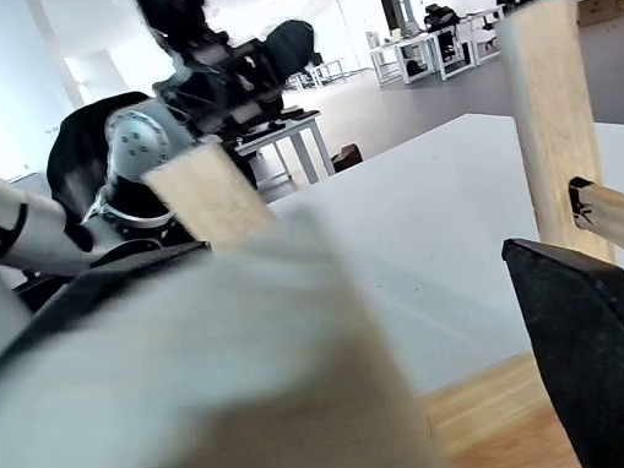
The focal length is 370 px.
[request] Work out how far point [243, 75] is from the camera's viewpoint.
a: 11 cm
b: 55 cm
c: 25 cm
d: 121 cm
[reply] c
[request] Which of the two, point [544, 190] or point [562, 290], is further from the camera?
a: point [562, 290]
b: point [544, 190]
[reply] b
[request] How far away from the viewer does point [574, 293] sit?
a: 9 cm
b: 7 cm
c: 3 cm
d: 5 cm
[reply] b
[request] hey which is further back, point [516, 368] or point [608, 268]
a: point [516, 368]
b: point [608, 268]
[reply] a
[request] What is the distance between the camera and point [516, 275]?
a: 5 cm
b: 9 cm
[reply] b
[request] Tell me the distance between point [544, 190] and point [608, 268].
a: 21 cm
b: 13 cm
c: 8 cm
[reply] c
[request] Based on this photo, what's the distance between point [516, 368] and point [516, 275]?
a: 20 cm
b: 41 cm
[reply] a
